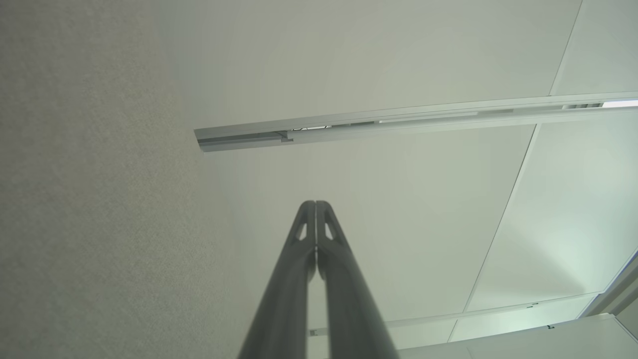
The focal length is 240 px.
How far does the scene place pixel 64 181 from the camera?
0.482 feet

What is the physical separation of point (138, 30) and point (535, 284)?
168.4 centimetres

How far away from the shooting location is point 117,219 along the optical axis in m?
0.188

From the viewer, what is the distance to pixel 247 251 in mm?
882

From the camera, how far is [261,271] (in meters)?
0.942

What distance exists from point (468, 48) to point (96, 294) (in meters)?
0.808

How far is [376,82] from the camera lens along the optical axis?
0.619 m

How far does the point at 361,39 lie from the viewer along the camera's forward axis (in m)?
0.565

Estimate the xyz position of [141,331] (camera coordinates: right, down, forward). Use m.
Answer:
(-0.150, 0.118, 0.197)

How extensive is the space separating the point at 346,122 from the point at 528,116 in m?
0.547

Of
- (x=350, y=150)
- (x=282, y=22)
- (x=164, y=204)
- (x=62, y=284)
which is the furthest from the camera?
(x=350, y=150)

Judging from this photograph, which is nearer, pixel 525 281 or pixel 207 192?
pixel 207 192

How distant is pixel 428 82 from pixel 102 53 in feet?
2.175

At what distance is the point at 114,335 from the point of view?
0.171 metres

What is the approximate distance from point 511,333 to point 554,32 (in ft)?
4.948

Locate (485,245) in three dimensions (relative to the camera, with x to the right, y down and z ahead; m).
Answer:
(0.680, 0.227, 0.990)

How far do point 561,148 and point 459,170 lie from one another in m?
0.364

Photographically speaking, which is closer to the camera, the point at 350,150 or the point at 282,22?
the point at 282,22

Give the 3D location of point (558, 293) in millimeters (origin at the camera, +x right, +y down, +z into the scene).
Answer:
(1264, 549, 1233)

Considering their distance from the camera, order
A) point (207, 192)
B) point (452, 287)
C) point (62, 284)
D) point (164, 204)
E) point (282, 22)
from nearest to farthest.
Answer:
point (62, 284), point (164, 204), point (207, 192), point (282, 22), point (452, 287)

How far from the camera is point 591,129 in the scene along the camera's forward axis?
76.8 cm

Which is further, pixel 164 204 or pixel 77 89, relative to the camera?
pixel 164 204

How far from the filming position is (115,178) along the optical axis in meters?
0.191
